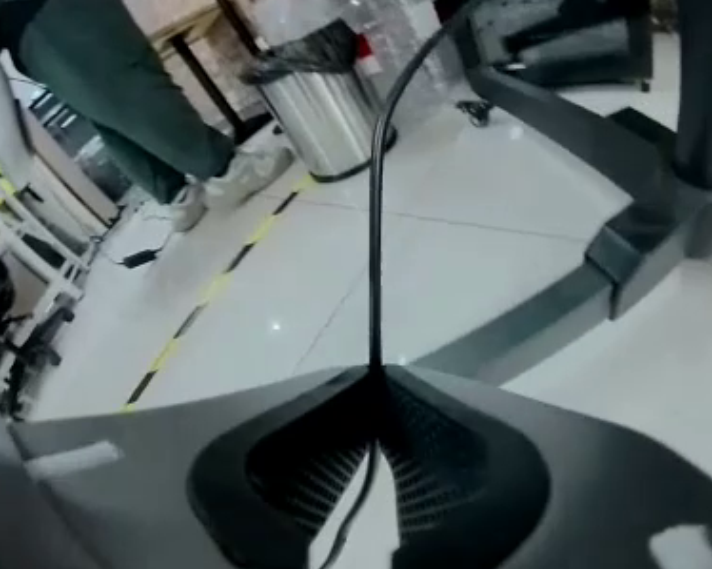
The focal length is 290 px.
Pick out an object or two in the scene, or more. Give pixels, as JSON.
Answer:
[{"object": "cable", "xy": [374, 235]}]

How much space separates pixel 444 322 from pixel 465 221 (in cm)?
14.6

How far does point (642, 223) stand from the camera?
12.0 cm

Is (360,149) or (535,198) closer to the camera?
(535,198)

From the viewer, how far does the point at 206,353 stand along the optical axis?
0.476 metres

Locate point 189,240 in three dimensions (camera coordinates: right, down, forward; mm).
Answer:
(-530, -123, 852)

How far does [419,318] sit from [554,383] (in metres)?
0.152

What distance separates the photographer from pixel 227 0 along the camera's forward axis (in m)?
0.754

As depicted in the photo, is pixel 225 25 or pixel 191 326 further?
pixel 225 25

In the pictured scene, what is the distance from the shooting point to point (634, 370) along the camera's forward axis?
0.176 metres

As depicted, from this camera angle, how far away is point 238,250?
24.93 inches

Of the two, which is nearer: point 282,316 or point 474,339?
point 474,339

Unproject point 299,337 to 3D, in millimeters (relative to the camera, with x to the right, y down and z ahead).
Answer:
(-76, 73, 396)

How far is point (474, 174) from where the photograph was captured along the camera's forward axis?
399mm

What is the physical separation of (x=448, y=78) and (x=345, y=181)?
33.5 cm

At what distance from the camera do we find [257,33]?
110.6 centimetres

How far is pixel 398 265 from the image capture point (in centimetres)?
37.8

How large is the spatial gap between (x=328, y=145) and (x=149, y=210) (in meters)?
1.620
